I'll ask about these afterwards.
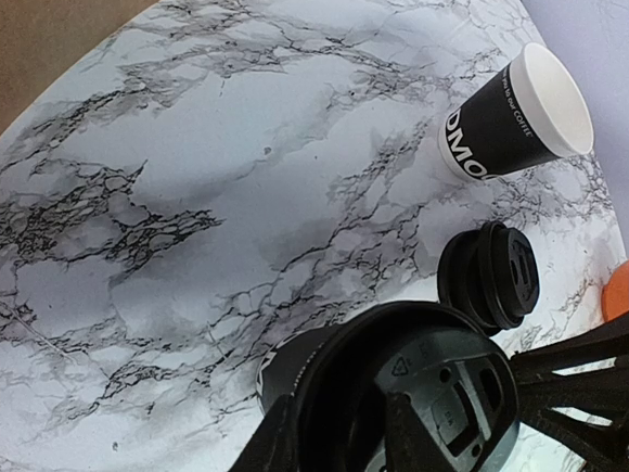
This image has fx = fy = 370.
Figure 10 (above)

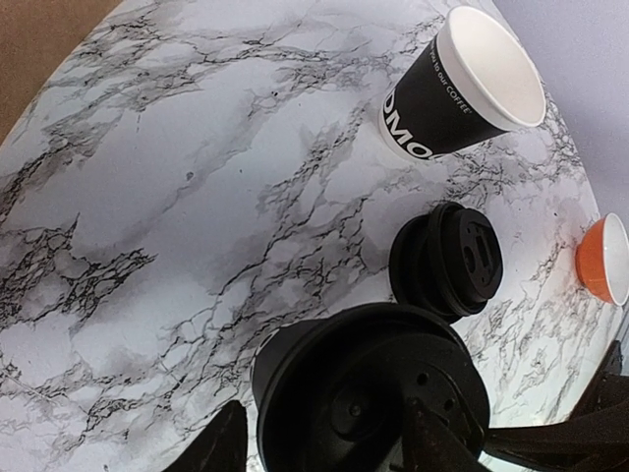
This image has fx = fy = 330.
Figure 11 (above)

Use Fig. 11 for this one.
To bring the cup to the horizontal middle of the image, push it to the left.
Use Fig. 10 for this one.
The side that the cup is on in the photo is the right.
